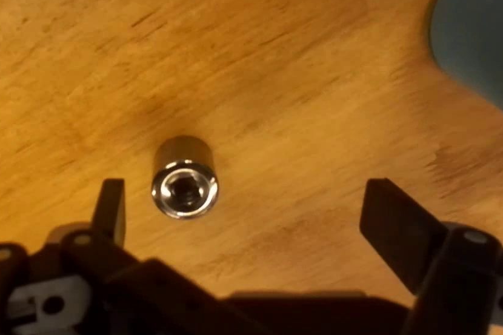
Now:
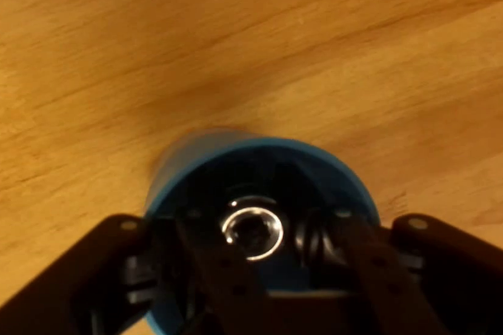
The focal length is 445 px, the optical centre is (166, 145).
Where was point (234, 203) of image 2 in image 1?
moved
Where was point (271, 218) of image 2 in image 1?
moved
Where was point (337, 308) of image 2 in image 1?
on the gripper
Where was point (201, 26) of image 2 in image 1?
out of view
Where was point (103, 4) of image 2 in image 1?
out of view
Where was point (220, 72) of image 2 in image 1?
out of view
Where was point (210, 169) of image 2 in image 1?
moved
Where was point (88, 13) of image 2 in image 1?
out of view
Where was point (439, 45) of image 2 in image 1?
out of view
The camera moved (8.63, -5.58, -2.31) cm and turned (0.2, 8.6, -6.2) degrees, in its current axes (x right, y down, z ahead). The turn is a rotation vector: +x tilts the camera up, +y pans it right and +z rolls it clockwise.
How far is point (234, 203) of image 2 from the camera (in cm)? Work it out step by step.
Same point in image 1: it moved, so can't triangulate
Depth ≈ 15.2 cm
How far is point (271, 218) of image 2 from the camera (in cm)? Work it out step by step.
Same point in image 1: it moved, so can't triangulate
Depth ≈ 15.4 cm
